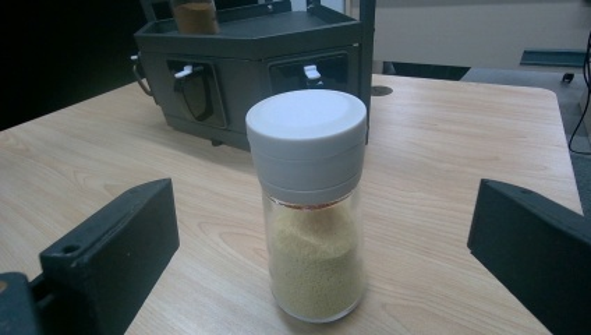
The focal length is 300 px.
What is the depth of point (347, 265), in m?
0.202
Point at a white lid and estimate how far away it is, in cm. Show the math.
Location: (307, 123)
Endpoints: (250, 146), (364, 146)
Size in pixels = 364 - 250 = 114 px
Real size ≈ 6.1 cm
Distance from the camera = focal length × real size / size in pixels = 300 × 6.1 / 114 = 16.1 cm
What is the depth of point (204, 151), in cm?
46.8
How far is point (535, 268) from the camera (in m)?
0.075
